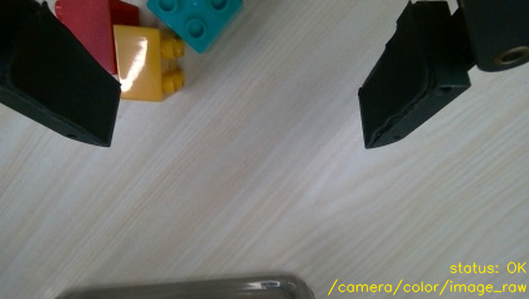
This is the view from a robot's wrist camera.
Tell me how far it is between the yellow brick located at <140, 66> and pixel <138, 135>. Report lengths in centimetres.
Best guess: 6 cm.
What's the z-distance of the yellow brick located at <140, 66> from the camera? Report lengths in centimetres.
The yellow brick located at <140, 66> sits about 12 cm away.
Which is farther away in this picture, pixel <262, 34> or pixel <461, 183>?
Looks like pixel <461, 183>.
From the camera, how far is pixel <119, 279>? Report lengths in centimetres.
Roughly 20 cm.
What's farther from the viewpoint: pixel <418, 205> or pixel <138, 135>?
Pixel <418, 205>, by depth.
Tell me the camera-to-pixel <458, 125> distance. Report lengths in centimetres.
The depth is 17 cm.
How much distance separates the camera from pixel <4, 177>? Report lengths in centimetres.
Estimated at 17 cm.
